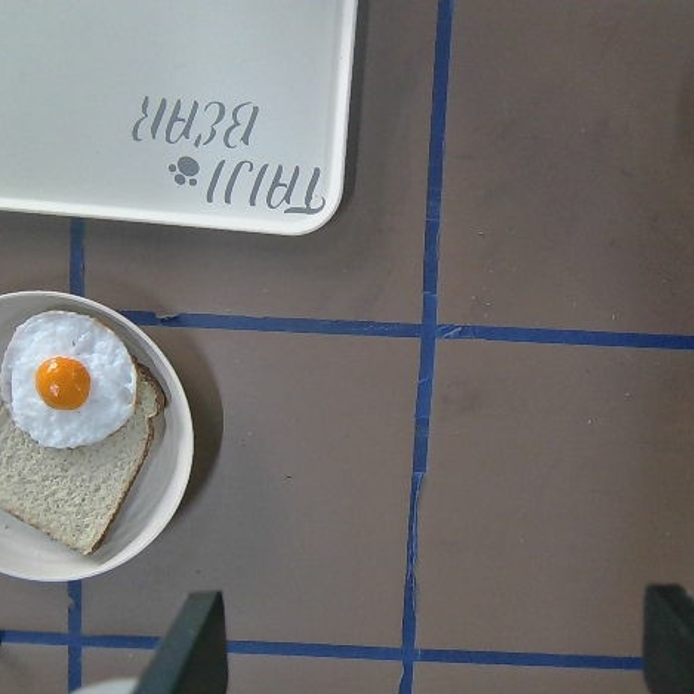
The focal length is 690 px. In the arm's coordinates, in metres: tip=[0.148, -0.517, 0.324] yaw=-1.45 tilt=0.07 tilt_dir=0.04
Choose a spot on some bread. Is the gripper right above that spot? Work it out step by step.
Bread: pixel (65, 492)
Going straight down, the gripper lands at: (395, 418)
Error right in the picture ~ -0.226 m
Error up in the picture ~ -0.044 m
Picture right, in the arm's axes = (cos(yaw), sin(yaw)) = (cos(-1.45), sin(-1.45)) = (0.121, -0.993)
Picture up, in the arm's axes = (-sin(yaw), cos(yaw)) = (0.993, 0.121)
Move = error right * picture right + error up * picture up = -0.226 * (0.121, -0.993) + (-0.044) * (0.993, 0.121) = (-0.071, 0.219) m
New position = tip + move = (0.148, -0.517) + (-0.071, 0.219) = (0.077, -0.298) m
Distance to move = sqrt((-0.071)**2 + 0.219**2) = 0.230 m
Lined up (within 0.02 m)? 0.230 >= 0.02, so no
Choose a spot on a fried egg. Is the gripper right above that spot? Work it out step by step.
Fried egg: pixel (68, 370)
Going straight down, the gripper lands at: (395, 418)
Error right in the picture ~ -0.213 m
Error up in the picture ~ 0.039 m
Picture right, in the arm's axes = (cos(yaw), sin(yaw)) = (cos(-1.45), sin(-1.45)) = (0.121, -0.993)
Picture up, in the arm's axes = (-sin(yaw), cos(yaw)) = (0.993, 0.121)
Move = error right * picture right + error up * picture up = -0.213 * (0.121, -0.993) + 0.039 * (0.993, 0.121) = (0.013, 0.216) m
New position = tip + move = (0.148, -0.517) + (0.013, 0.216) = (0.161, -0.301) m
Distance to move = sqrt(0.013**2 + 0.216**2) = 0.216 m
Lined up (within 0.02 m)? 0.216 >= 0.02, so no
